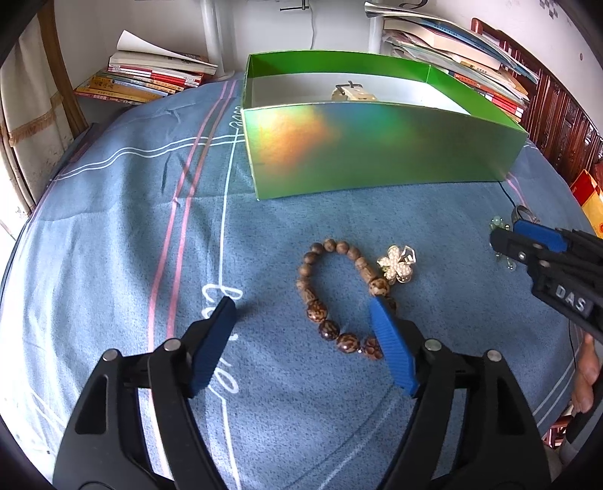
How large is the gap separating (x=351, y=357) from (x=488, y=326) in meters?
0.097

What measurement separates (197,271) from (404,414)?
0.478 feet

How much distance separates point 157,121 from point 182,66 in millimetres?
131

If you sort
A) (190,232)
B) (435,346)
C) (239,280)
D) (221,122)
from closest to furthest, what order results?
(435,346) → (239,280) → (190,232) → (221,122)

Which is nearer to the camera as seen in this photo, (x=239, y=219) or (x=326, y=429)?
(x=326, y=429)

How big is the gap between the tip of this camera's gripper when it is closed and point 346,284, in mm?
28

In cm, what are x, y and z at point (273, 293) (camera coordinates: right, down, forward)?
(-1.6, 3.0, 12.8)

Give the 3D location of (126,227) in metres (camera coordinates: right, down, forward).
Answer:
(-0.146, -0.010, 0.154)

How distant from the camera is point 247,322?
118mm

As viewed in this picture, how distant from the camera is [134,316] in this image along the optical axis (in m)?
0.114

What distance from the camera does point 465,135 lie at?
0.134 meters

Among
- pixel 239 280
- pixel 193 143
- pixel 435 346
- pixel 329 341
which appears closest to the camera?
pixel 435 346

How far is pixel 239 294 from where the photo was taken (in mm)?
127

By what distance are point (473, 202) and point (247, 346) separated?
21.6cm

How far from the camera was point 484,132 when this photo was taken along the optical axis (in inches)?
5.13

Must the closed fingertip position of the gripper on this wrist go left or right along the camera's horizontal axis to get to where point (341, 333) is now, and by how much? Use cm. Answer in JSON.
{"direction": "right", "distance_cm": 2.2}

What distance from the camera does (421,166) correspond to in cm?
16.0

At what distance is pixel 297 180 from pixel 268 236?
43mm

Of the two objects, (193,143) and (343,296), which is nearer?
(343,296)

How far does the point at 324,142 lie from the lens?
0.132 meters

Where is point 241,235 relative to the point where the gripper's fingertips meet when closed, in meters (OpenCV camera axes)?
(-0.039, -0.037, 0.020)

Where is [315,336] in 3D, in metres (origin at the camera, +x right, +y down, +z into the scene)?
(0.007, 0.051, 0.114)

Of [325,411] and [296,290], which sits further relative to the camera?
[296,290]

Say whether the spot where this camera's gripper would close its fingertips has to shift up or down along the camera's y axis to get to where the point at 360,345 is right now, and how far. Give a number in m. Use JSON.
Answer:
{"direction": "down", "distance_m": 0.021}

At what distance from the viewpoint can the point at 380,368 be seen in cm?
10.2

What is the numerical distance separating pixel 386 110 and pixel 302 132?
0.175ft

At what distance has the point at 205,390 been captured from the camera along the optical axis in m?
0.094
